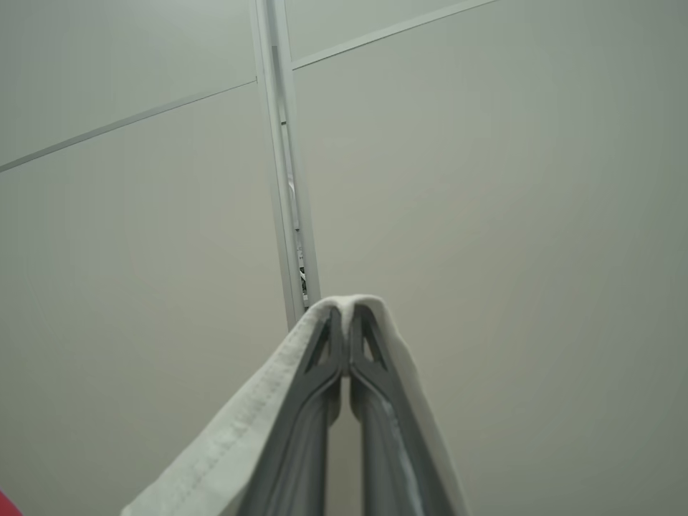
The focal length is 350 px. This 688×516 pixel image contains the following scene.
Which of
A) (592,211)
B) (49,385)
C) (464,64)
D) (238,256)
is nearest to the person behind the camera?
(592,211)

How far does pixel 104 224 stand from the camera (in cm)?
85.5

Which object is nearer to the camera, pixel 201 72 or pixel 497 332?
pixel 497 332

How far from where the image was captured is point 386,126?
686mm

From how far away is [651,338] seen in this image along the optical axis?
1.751ft

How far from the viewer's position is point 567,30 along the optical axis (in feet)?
1.976

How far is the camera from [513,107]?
0.619m

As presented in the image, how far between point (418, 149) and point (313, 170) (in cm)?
20.7

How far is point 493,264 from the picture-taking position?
612 millimetres

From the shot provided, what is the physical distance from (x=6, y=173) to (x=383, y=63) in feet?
3.503

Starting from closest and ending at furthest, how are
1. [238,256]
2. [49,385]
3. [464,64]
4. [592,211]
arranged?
[592,211]
[464,64]
[238,256]
[49,385]

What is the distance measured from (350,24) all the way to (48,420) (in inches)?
46.24

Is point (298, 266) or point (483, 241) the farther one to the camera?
point (298, 266)

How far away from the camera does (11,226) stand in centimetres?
94.8

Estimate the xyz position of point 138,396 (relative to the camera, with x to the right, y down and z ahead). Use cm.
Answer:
(-47.5, 31.9, 78.0)

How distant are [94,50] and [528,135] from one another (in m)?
1.032

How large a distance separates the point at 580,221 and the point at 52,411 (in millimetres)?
1245

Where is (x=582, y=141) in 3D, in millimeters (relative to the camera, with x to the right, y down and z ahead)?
(386, -189, 583)

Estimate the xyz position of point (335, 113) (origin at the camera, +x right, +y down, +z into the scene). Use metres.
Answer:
(-0.019, -0.284, 0.722)

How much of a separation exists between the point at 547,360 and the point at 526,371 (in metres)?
0.039

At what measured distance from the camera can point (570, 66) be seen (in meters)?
0.596

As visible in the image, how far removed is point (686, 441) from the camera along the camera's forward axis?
502 mm

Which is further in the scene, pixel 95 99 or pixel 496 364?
pixel 95 99
